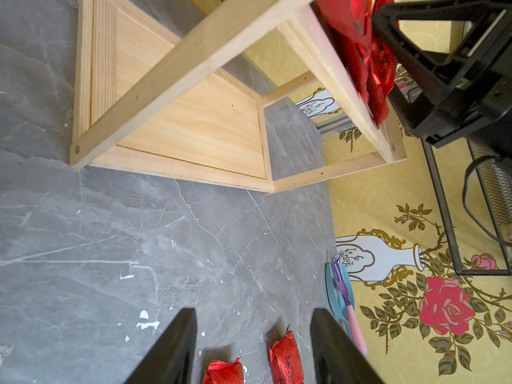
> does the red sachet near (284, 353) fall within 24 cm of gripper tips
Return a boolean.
false
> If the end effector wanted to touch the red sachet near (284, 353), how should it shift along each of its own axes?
5.3 cm to the right, then 28.4 cm down, then 15.1 cm forward
